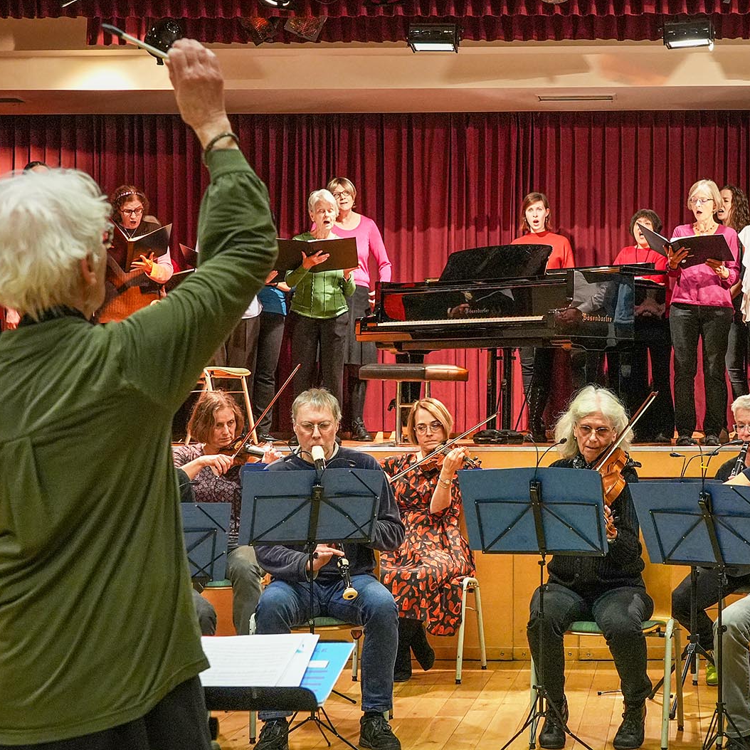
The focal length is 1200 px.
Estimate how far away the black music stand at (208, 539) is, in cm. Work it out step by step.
Opposite edges: (204, 502), (204, 586)
True size ≈ 33.0 cm
Size in the image = 586 - 502 = 84 px
Distance = focal length × true size / size in the image = 1200 × 33.0 / 84 = 471.4 cm
